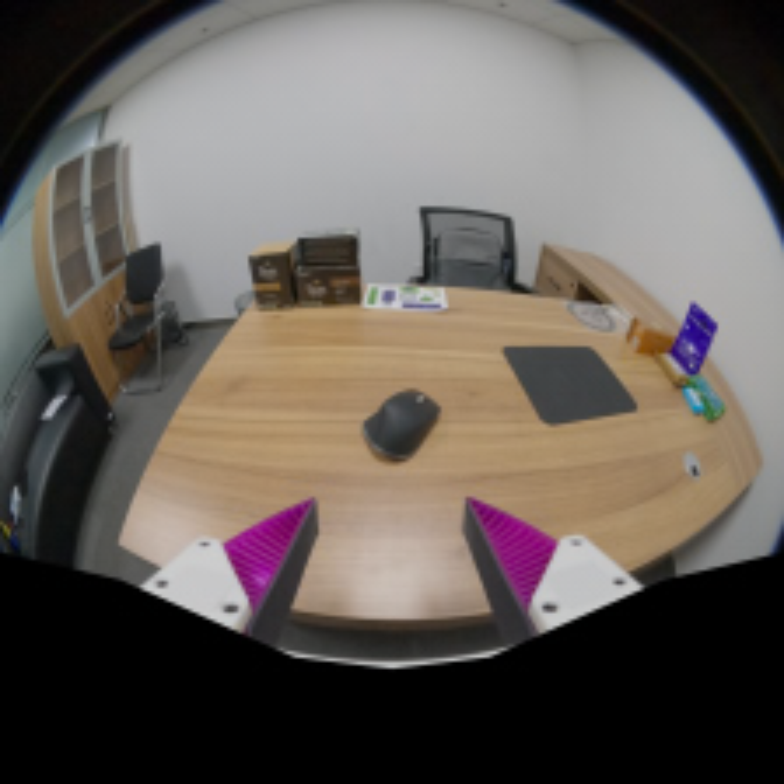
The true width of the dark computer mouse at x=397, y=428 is 2.9 inches.
